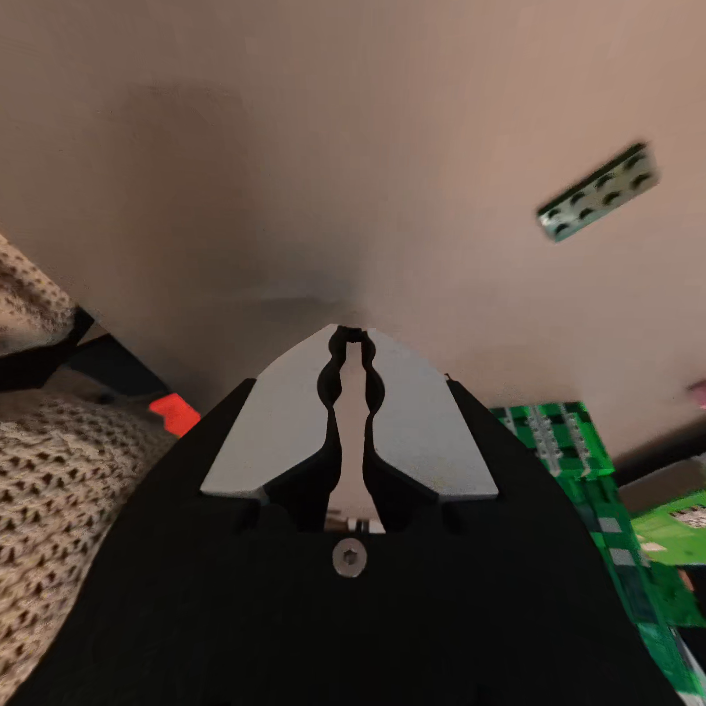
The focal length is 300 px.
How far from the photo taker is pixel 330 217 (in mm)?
120

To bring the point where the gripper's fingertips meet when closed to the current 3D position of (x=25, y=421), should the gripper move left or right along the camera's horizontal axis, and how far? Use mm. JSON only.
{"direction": "left", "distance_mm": 184}

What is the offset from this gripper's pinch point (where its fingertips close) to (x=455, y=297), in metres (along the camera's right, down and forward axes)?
(0.051, -0.018, 0.005)

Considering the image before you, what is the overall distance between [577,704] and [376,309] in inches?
5.49

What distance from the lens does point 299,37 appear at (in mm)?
81

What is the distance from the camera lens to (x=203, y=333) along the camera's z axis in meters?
0.183

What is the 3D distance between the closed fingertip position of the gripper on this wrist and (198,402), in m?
0.185

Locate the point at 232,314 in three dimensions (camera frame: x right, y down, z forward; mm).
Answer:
(-69, -22, 168)

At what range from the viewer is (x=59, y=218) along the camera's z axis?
0.418 ft

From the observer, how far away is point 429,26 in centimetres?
7.8

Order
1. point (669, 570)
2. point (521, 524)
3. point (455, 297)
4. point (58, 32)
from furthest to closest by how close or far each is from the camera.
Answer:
point (669, 570)
point (455, 297)
point (58, 32)
point (521, 524)

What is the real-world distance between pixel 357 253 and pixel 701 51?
0.111 meters

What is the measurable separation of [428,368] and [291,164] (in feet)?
0.285

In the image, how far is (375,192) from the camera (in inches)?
4.38

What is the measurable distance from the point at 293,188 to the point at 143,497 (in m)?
0.107

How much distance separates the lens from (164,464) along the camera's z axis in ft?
0.224

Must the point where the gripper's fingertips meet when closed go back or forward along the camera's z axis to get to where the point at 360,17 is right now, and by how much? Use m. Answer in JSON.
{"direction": "back", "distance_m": 0.066}

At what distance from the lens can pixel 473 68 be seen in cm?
8.4

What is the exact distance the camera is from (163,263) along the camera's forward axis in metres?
0.143

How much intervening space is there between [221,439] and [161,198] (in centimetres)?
10.4

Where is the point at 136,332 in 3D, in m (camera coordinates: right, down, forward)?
(-0.136, -0.013, 0.186)

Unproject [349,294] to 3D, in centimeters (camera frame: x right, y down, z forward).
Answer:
(-0.2, -3.0, 15.1)

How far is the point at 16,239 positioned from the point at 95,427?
0.113m

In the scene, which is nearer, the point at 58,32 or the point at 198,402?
the point at 58,32

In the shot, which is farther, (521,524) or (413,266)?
(413,266)

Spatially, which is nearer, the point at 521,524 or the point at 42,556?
the point at 521,524

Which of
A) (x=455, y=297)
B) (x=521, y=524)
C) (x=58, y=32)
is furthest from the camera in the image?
(x=455, y=297)
